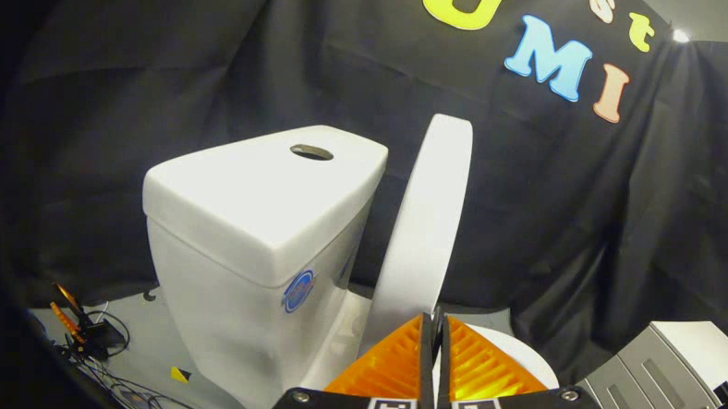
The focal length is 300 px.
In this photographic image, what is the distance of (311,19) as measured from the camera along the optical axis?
805mm

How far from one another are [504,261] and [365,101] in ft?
2.941

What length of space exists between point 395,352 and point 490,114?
1.036 metres

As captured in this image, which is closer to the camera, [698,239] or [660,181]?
[698,239]

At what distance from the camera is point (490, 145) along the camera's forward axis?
98.4cm

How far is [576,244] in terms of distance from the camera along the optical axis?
1110mm

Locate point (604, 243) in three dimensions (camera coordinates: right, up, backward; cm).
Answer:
(104.6, -21.7, -102.2)

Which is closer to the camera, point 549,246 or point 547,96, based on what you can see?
point 547,96

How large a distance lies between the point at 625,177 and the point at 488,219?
734mm

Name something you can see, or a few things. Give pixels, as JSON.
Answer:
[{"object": "small yellow-black marker", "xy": [179, 374]}, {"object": "white toilet", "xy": [258, 246]}, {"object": "toilet lid", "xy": [426, 220]}]

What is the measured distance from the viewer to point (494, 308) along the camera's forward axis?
3.844 ft

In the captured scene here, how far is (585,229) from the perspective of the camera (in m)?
1.088

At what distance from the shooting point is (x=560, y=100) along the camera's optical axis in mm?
946

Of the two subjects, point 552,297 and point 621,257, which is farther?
point 552,297

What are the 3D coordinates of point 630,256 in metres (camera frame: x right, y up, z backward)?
(1.079, -0.272, -0.879)

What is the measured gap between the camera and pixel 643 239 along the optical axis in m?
0.847

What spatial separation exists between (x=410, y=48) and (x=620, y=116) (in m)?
1.043

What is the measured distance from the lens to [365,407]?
0.070 meters
